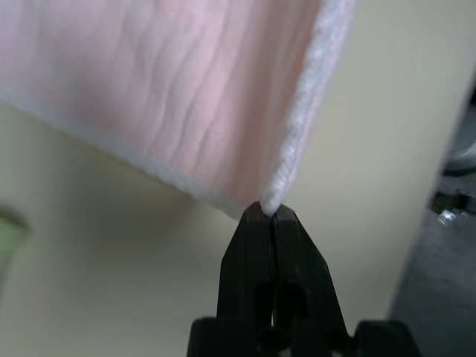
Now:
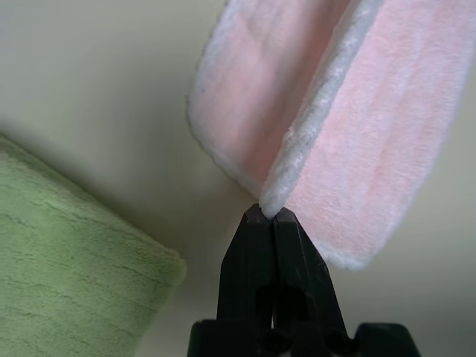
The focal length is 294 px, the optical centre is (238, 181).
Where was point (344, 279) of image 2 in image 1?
[191, 202]
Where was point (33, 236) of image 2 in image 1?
out of view
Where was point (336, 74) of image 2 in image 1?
moved
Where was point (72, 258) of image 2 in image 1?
out of view
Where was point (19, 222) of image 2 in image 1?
out of view
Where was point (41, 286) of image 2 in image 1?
out of view
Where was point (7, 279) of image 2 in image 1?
out of view
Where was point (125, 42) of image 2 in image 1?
out of view
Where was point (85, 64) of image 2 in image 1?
out of view
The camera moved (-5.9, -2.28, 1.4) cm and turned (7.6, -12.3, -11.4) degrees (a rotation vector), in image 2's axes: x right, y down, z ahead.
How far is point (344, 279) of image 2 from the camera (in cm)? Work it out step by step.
Match in image 1: (191, 202)
Lens distortion: small
Corrected for the turn = (191, 202) rotated by (-7.6, 12.3, 11.4) degrees = (247, 238)
Disparity in x = 247 - 344 = -97 px
Pixels from centre = 247 - 238 = 9 px
Depth = (focal length * move right - pixels from centre * move ahead) / disparity = (294 * (-5.9) - 9 * 1.4) / (-97) = (-1734.6 - 12.6) / (-97) = -1747.2 / (-97) = 18.0 cm
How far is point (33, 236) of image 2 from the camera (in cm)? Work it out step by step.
Match in image 1: out of view, so can't triangulate
Depth ~ 14.5 cm
